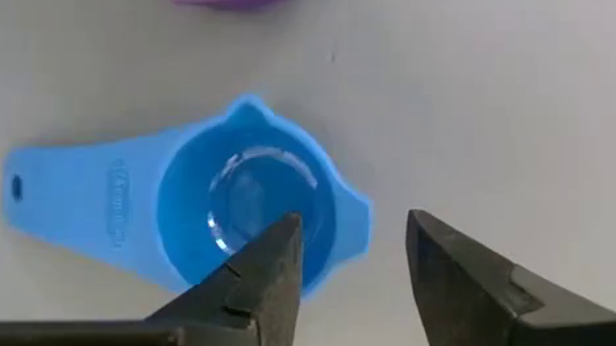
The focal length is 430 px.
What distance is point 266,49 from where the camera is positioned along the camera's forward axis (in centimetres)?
14.1

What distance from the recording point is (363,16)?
137 millimetres

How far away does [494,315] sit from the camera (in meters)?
0.066

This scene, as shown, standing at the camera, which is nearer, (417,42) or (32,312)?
(417,42)

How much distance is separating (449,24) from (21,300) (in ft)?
0.582

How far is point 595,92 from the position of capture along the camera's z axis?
13.2 cm

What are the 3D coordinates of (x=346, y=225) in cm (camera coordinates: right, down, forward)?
(1.1, 1.5, 12.3)

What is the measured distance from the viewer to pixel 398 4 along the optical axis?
0.449ft

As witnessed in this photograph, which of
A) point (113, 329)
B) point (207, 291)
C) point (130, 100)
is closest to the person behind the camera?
point (113, 329)

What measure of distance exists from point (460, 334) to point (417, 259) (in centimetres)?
2.2

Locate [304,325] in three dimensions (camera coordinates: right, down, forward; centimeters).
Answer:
(-0.1, 5.2, 14.7)

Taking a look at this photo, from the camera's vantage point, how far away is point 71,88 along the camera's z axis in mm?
149

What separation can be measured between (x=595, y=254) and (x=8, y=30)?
0.691 feet

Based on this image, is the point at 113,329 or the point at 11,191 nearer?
the point at 113,329

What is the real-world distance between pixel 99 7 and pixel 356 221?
0.112 m

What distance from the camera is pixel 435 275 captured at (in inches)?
3.44

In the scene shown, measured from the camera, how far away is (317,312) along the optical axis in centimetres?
14.6
